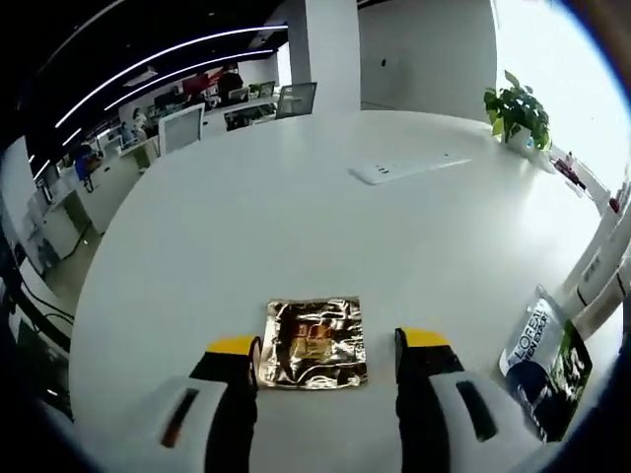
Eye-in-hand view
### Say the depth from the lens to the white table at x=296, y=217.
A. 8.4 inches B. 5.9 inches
A

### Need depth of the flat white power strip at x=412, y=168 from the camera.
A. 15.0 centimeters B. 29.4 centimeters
B

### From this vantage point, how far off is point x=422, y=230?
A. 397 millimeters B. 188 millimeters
B

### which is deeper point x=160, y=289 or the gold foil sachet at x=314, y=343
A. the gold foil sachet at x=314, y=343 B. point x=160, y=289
B

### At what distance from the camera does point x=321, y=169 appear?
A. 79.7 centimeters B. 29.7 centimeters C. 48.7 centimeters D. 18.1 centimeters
B

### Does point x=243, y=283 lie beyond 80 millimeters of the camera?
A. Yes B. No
A

